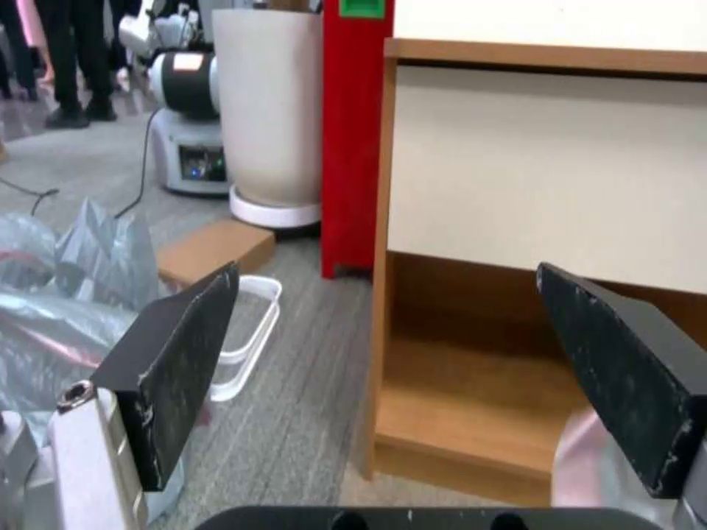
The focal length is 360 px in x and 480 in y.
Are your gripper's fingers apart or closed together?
Apart

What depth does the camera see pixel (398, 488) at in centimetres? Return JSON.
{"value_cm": 50.8}

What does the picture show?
My two dark gripper fingers are in front of a wooden cabinet with a pale front panel, with plastic bags, a cardboard box and other equipment on the grey floor to the left and people standing in the background.

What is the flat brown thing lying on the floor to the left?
It looks like a cardboard box.

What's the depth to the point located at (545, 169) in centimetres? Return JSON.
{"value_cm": 34.2}

